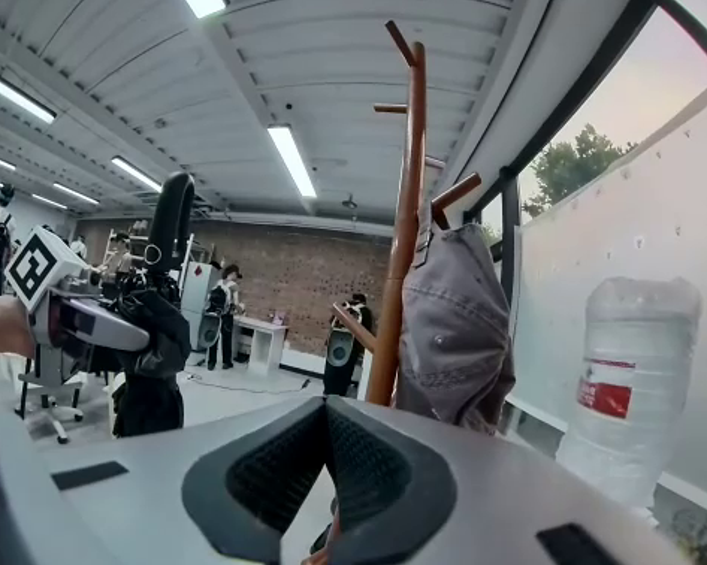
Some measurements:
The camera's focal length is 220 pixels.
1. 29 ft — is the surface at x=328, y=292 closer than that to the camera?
yep
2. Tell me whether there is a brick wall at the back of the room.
Yes, there is.
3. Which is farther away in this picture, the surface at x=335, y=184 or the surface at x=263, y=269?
My answer is the surface at x=263, y=269.
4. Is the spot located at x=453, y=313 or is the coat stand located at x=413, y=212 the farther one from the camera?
The coat stand is more distant.
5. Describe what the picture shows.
A gripper faces a wooden coat stand with a grey cap hanging on it, in a bright workshop-like room with people in the background and a big plastic water bottle on the right.
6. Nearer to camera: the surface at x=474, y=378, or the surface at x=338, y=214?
The surface at x=474, y=378.
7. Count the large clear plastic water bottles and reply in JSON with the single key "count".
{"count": 1}
